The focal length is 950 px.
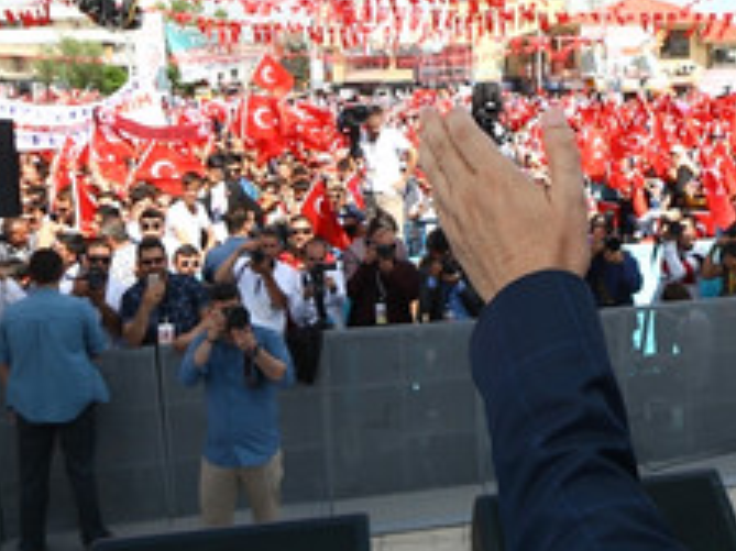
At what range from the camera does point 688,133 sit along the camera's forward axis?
21.9 metres

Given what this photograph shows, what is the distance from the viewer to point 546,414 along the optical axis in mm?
886

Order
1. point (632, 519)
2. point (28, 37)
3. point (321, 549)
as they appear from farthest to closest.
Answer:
point (28, 37) → point (321, 549) → point (632, 519)

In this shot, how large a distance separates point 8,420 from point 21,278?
197 cm

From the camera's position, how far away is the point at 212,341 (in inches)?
233

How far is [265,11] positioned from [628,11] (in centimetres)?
870

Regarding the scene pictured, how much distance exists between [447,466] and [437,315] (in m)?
1.67

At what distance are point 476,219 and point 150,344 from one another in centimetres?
681

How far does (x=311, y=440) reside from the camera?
712 centimetres

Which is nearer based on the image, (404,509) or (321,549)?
(321,549)

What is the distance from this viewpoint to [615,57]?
33.5m

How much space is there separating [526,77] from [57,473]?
115 feet

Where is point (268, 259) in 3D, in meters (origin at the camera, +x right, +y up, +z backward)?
(-0.63, 0.14, -6.73)

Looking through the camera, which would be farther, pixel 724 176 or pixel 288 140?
pixel 288 140

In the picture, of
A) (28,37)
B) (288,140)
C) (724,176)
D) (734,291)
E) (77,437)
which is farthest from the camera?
(28,37)

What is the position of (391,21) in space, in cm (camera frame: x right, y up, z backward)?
(60, 610, -2244)

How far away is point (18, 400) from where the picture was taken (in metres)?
6.46

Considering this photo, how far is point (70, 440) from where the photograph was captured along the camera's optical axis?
21.8 ft

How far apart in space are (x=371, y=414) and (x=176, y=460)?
1.36 metres

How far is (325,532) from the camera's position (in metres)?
2.57

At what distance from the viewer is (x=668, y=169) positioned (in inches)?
715

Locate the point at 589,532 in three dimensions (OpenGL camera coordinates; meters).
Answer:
(0.20, -0.22, -0.84)

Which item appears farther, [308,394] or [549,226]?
[308,394]
